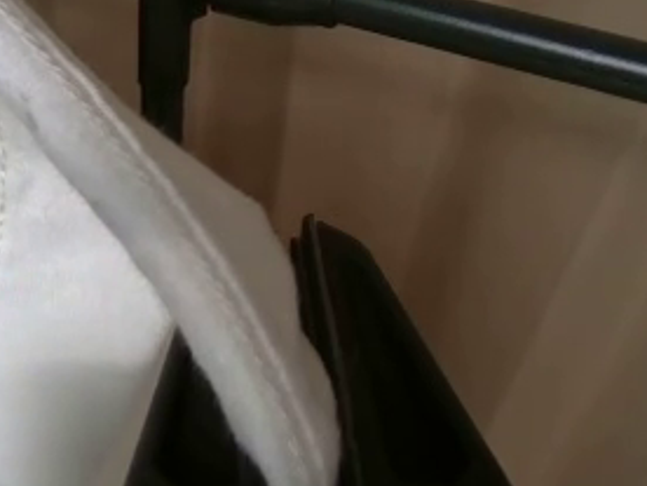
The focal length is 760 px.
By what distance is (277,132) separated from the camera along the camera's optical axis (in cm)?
63.8

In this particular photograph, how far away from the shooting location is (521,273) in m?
0.671

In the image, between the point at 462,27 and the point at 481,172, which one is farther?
the point at 481,172

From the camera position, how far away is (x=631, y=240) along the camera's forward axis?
62.4 centimetres

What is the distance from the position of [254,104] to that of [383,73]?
109 mm

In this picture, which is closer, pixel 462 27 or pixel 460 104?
pixel 462 27

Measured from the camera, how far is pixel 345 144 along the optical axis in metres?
0.634

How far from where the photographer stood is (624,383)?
0.698m

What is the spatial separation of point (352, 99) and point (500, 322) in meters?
0.247

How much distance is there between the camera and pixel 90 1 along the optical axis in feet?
1.882

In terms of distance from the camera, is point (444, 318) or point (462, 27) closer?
point (462, 27)

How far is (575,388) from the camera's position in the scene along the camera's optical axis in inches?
28.22

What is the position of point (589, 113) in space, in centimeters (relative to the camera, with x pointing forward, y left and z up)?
(57.8, -18.8, 9.2)

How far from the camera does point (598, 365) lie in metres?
0.695

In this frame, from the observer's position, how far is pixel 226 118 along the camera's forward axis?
2.122 ft

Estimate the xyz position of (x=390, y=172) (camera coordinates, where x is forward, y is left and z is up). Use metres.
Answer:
(0.649, -0.053, 0.058)

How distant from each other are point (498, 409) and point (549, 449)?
6.4 cm

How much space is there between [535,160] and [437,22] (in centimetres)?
34.0

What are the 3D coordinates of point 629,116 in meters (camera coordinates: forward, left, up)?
(0.570, -0.213, 0.088)

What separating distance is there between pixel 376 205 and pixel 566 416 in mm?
273

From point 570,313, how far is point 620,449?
0.157m
